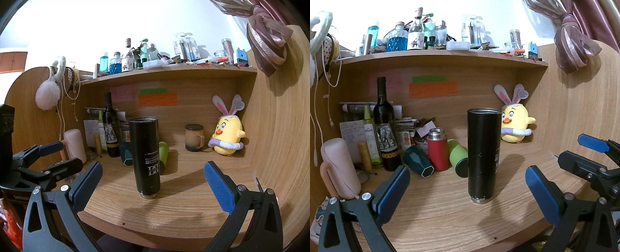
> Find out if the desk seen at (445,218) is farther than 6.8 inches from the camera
yes
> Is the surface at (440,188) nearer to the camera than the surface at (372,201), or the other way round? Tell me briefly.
The surface at (372,201), I think.
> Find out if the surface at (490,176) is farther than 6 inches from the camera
yes
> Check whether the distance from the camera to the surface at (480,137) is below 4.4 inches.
no
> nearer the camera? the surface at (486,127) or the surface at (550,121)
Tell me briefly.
Looks like the surface at (486,127).
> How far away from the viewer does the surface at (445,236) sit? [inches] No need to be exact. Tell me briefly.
About 8 inches from the camera.
